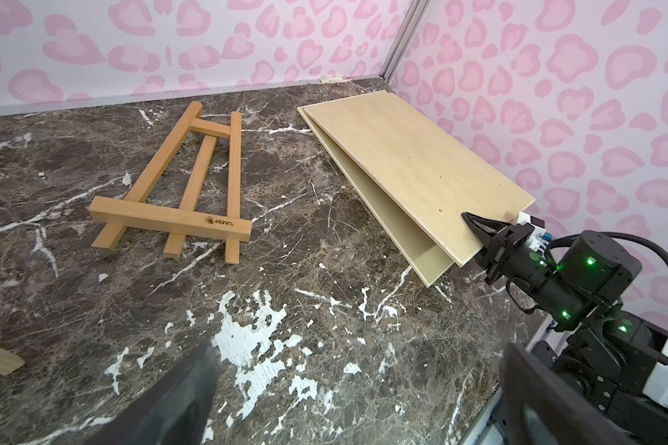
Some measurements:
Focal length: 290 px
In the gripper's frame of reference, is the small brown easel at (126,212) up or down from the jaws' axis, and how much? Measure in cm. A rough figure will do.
10 cm down
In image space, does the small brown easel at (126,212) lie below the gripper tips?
no
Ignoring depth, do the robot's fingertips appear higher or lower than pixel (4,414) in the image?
higher
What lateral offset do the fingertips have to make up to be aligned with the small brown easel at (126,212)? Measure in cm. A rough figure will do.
29 cm left
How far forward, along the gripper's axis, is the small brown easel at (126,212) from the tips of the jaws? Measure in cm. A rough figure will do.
26 cm
